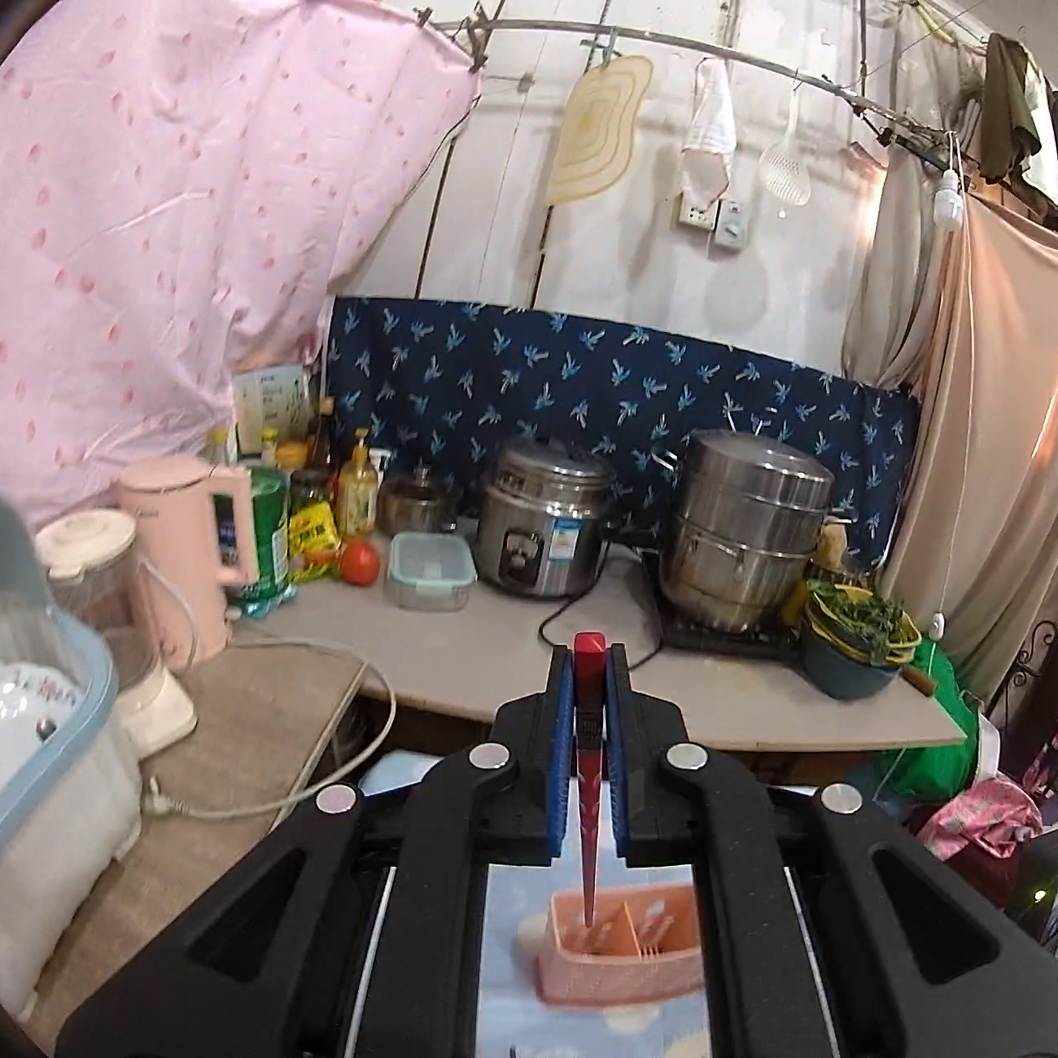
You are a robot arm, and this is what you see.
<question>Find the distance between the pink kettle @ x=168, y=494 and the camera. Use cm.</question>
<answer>41.7</answer>
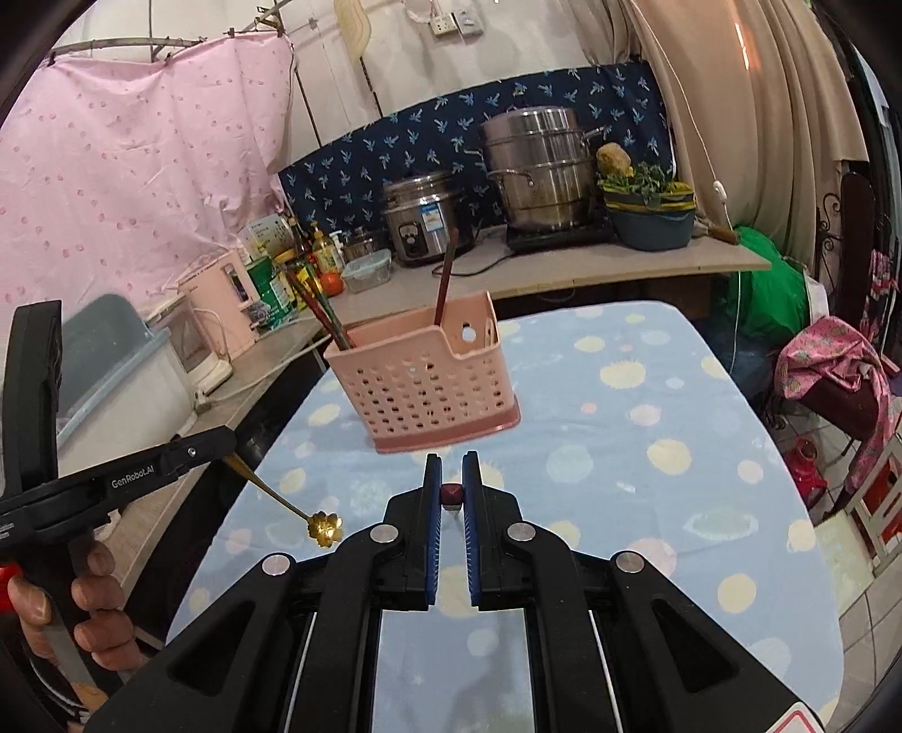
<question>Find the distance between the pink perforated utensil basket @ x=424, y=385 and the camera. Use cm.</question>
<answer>36.9</answer>
